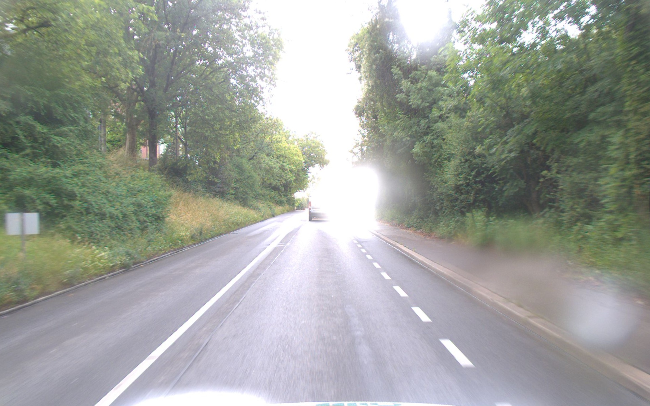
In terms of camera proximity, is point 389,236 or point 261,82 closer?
point 389,236

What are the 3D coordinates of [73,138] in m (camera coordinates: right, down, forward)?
(-7.71, -1.77, 16.43)

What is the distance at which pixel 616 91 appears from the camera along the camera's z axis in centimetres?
1058

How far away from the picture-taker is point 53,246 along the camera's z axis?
1221 centimetres

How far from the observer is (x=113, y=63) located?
19167 mm

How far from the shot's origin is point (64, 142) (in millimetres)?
16010

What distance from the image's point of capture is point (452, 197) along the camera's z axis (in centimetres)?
1962

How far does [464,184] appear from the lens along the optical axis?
58.7 ft

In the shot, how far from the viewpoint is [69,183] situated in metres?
14.2

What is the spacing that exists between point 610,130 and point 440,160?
9532 millimetres

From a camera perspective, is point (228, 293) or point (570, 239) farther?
point (570, 239)

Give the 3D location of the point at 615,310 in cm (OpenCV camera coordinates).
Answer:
(368, 137, 706)

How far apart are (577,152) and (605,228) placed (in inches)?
104

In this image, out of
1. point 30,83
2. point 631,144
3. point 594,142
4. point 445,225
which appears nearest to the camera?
point 631,144

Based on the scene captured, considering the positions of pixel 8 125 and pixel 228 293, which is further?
pixel 8 125

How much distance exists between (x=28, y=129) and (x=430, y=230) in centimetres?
1508

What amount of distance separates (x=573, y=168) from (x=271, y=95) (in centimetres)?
2820

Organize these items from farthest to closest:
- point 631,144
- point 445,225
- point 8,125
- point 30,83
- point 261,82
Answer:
1. point 261,82
2. point 445,225
3. point 30,83
4. point 8,125
5. point 631,144

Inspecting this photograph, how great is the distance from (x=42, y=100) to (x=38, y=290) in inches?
309

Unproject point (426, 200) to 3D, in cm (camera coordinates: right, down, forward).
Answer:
(460, 2, 2614)

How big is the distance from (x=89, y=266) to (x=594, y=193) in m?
10.9

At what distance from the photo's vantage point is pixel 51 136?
50.1ft

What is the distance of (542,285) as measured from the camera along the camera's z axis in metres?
9.17
